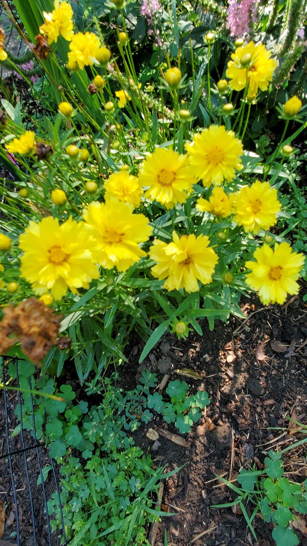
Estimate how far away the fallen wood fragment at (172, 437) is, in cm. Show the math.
Opposite edges: (156, 428), (189, 446)
Actual span ≈ 4.9 cm
Span in the image = √((189 - 156)² + (446 - 428)²) = 38 px
Focal length ≈ 340 px
Distance from the camera = focal length × actual span / span in the image = 340 × 4.9 / 38 = 43.8 cm
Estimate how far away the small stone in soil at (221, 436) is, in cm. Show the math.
Opposite edges: (221, 425), (221, 450)
Actual span ≈ 3.1 cm
Span in the image = 450 - 425 = 25 px
Distance from the camera = focal length × actual span / span in the image = 340 × 3.1 / 25 = 42.2 cm
